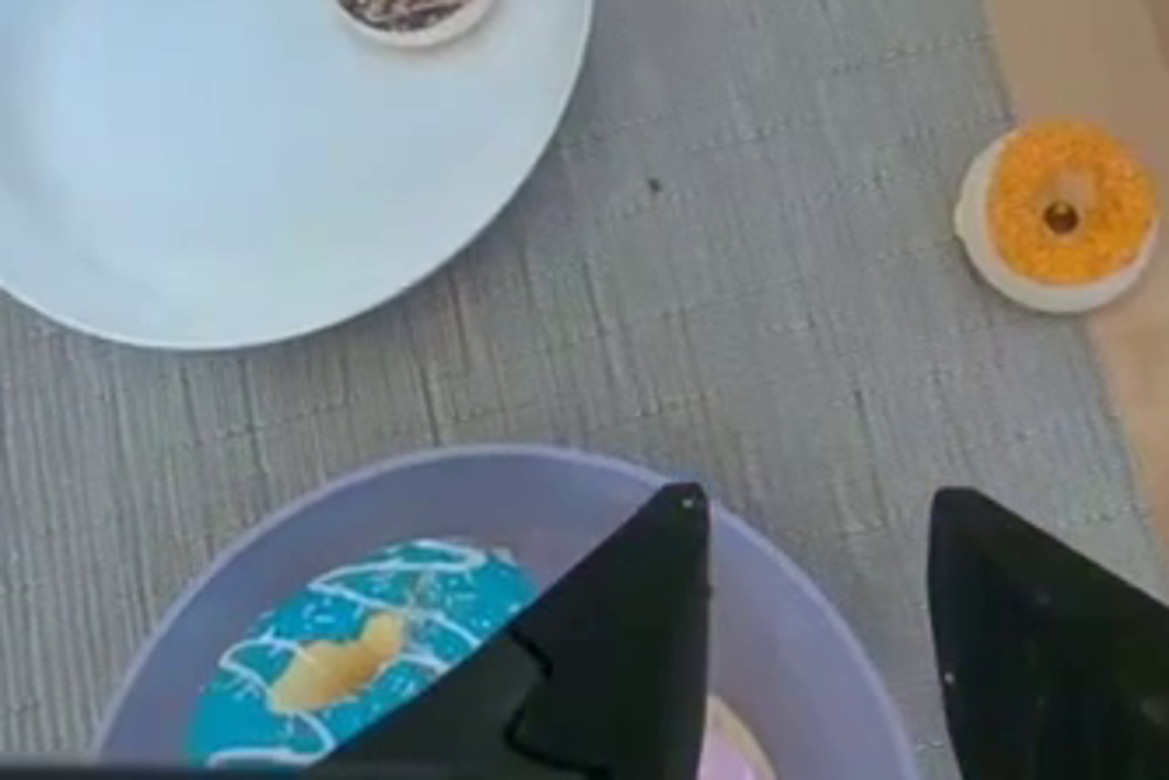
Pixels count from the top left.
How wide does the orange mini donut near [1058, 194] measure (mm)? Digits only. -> 51
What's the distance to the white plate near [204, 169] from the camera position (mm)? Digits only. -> 324
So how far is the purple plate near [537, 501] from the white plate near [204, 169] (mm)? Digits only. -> 142
